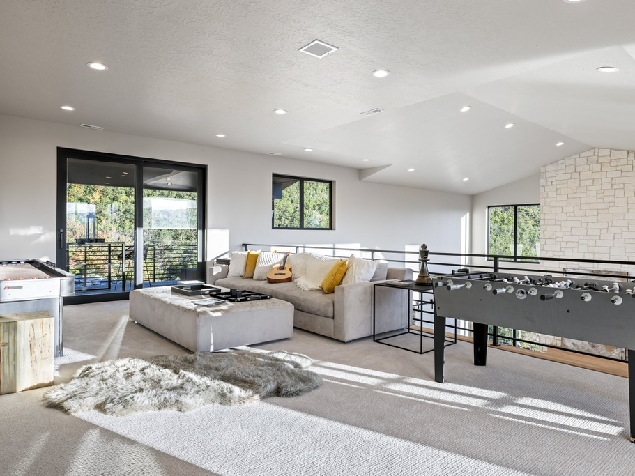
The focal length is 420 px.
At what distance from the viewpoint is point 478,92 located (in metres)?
5.09

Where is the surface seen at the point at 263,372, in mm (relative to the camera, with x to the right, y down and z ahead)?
(-377, 947, 2944)

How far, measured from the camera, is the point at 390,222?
9.58 meters

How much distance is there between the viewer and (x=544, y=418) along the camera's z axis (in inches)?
91.9

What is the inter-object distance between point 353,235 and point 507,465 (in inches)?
279

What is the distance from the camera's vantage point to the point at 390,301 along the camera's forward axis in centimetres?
424

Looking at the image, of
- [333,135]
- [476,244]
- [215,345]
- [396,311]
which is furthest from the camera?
[476,244]

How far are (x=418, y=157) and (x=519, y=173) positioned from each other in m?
3.32

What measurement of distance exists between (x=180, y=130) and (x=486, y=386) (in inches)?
196

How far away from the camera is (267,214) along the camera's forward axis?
7.58 metres

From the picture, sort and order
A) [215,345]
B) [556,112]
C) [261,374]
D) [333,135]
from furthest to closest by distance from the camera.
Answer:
[333,135], [556,112], [215,345], [261,374]

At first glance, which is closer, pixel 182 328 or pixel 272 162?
pixel 182 328

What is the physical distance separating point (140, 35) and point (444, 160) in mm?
6240

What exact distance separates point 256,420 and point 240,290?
243cm

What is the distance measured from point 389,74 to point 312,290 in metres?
2.30

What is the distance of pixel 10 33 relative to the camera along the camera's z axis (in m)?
3.03

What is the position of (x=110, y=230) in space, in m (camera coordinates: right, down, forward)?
(-2.93, -0.11, 5.95)

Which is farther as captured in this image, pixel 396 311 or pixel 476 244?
pixel 476 244

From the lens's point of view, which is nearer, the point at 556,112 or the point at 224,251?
the point at 556,112

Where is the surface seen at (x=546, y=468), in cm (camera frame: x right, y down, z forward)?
(101, 102, 183)

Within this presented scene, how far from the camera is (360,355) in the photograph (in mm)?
3498

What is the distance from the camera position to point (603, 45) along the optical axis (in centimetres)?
299

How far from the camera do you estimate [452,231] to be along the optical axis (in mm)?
11016
